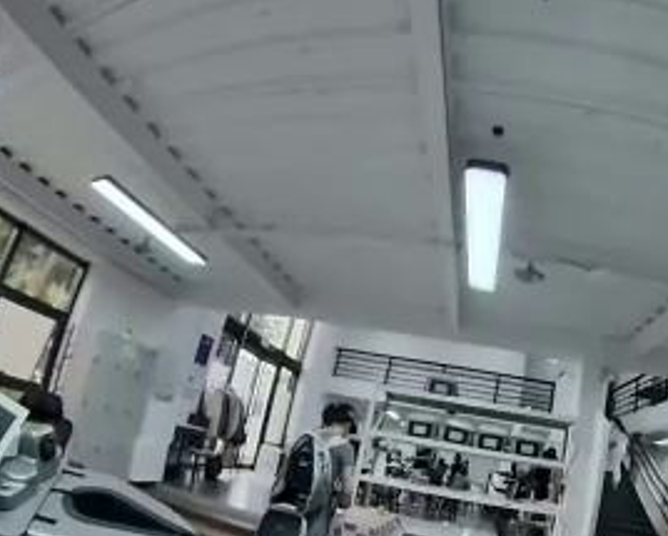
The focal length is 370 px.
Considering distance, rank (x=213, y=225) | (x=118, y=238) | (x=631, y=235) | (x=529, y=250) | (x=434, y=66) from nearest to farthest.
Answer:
(x=434, y=66) < (x=631, y=235) < (x=529, y=250) < (x=213, y=225) < (x=118, y=238)

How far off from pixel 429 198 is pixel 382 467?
237.0cm

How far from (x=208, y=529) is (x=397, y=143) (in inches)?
154.35

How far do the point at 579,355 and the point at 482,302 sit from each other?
120.2cm

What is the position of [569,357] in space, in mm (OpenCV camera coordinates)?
(2432, 819, 3376)

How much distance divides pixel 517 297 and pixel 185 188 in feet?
9.803

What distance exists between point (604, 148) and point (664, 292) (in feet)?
5.266

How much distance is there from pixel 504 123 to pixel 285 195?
1722mm

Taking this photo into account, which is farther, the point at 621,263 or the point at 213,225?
the point at 213,225

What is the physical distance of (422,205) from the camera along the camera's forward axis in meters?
2.688

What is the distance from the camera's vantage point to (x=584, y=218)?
7.091 ft

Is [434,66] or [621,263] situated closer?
[434,66]

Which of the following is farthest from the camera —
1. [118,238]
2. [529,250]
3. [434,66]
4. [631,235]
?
[118,238]

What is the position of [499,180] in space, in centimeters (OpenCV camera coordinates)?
(72.6, -43.3, 168.3)

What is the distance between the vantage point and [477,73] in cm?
170.3

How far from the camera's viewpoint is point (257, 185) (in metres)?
3.077

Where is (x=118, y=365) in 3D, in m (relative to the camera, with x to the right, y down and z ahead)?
(-2.509, 0.947, 4.219)

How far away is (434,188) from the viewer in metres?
2.204

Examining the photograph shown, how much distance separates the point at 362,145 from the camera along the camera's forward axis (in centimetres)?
238.6

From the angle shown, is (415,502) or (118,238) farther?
(118,238)

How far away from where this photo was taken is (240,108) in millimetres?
2400

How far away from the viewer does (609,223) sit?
6.867 feet

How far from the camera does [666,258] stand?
6.792ft
